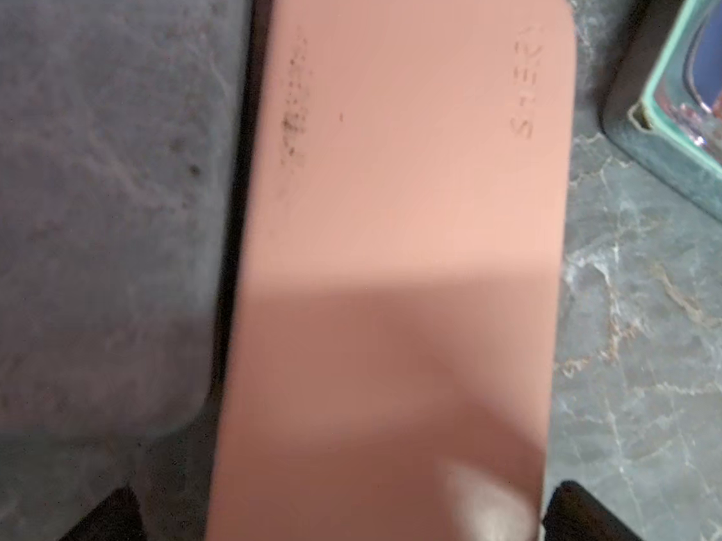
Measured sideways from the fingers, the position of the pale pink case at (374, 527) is 0.2 inches to the right.
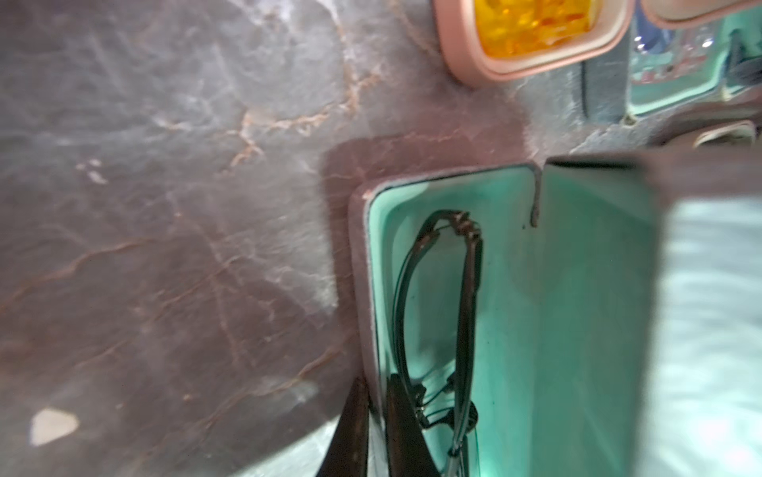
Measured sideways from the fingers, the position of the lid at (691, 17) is 3.8 inches to the right.
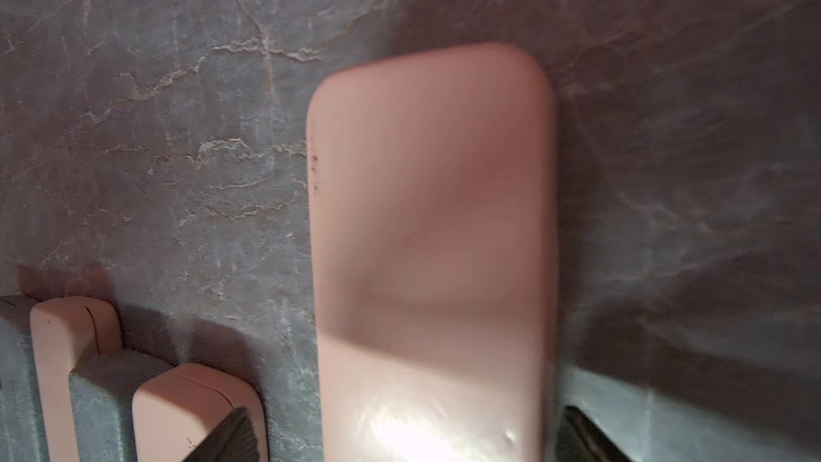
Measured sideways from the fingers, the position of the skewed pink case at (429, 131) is 0.2 inches to the right.
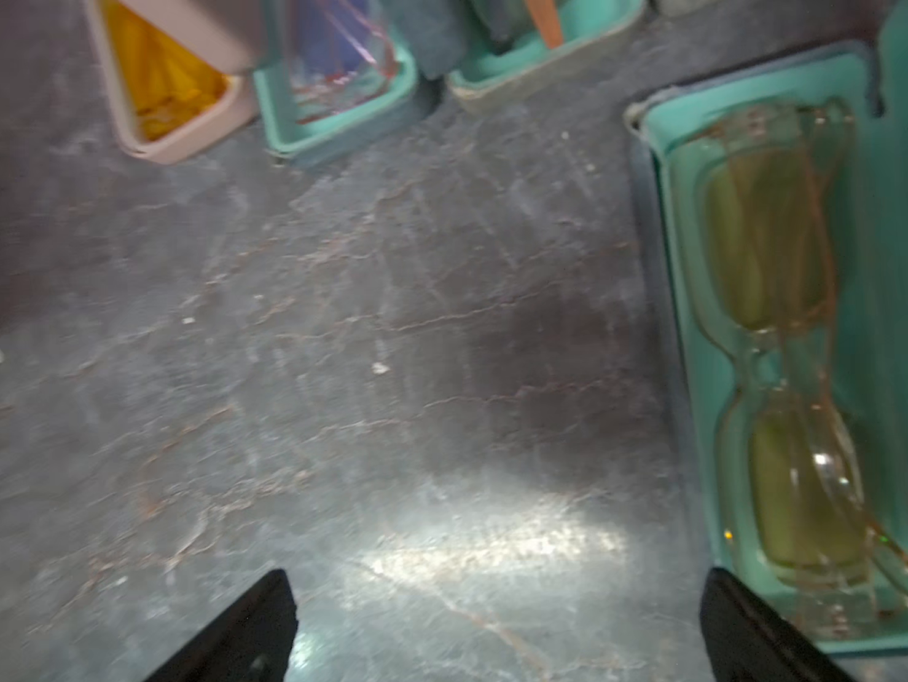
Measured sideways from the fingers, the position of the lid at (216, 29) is 3.4 inches to the left.
